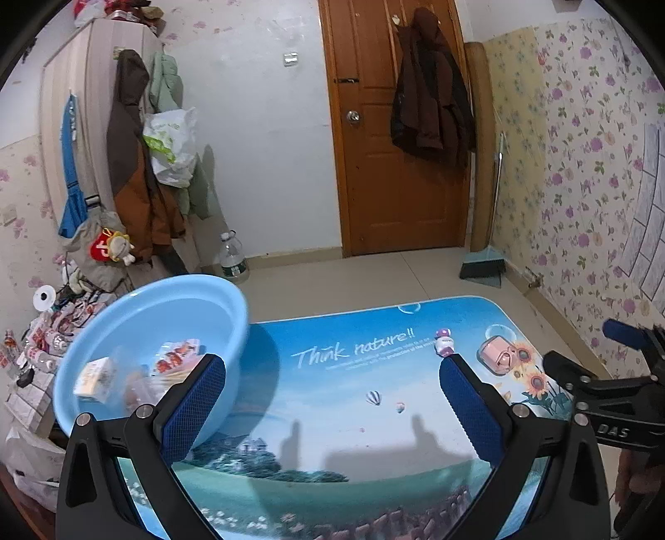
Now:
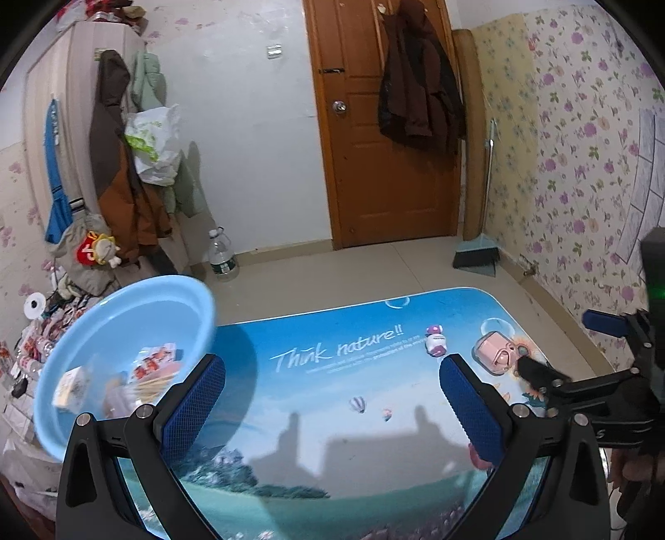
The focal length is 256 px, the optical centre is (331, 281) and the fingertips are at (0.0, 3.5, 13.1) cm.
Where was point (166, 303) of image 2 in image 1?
[192, 300]
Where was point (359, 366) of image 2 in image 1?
[374, 364]
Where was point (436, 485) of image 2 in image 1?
[445, 470]
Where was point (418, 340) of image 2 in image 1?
[428, 342]
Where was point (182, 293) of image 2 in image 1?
[210, 292]
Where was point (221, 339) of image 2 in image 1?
[251, 335]
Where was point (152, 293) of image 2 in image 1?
[179, 291]
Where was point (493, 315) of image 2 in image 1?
[497, 322]
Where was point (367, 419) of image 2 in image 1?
[382, 411]
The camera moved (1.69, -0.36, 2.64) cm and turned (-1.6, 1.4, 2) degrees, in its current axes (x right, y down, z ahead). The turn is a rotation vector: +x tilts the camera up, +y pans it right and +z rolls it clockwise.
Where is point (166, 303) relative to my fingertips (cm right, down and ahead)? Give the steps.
Match in image 1: (192, 300)
Lens distortion: too large to triangulate
Estimated depth ≈ 27.0 cm
Right of the camera ≈ -20.6 cm
Down from the camera ≈ 2.7 cm
From the fingertips = (right, down, depth) - fingertips = (-20.6, 2.7, 27.0) - (0.0, 3.5, 13.1) = (-20.6, -0.8, 13.9) cm
Would the fingertips close on that exact spot? no
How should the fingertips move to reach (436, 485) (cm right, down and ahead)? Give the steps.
Match in image 1: (445, 470)
Lens distortion: too large to triangulate
Estimated depth ≈ 13.9 cm
Right of the camera ≈ 8.1 cm
Down from the camera ≈ 15.8 cm
From the fingertips = (right, down, depth) - fingertips = (8.1, 15.8, 13.9) - (0.0, 3.5, 13.1) = (8.1, 12.3, 0.8) cm
Would the fingertips close on that exact spot? no
